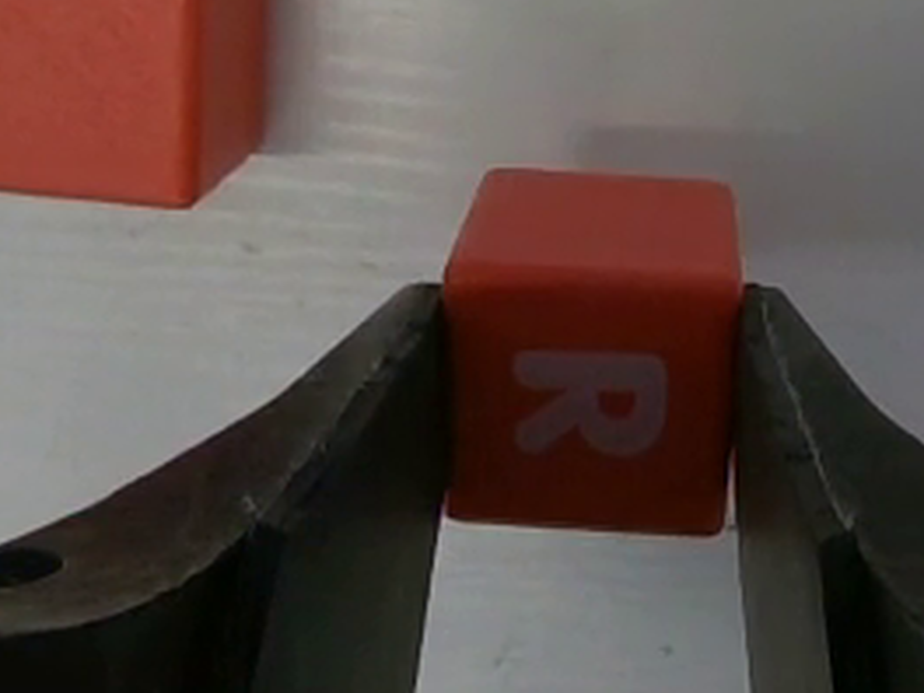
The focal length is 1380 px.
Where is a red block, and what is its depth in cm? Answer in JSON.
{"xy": [593, 292], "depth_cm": 13.5}
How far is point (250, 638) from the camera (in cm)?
7.0
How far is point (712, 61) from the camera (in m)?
0.183
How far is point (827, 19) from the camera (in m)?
0.182
